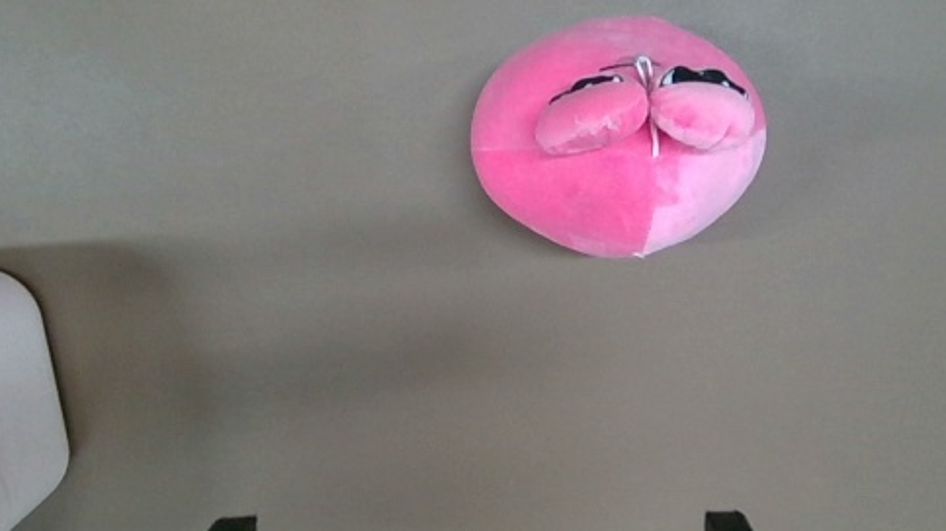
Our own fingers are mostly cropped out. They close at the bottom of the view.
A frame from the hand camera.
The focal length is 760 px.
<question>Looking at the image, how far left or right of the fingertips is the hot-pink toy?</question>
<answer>5.8 centimeters to the right</answer>
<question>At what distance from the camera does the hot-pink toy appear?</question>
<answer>38.7 centimeters</answer>
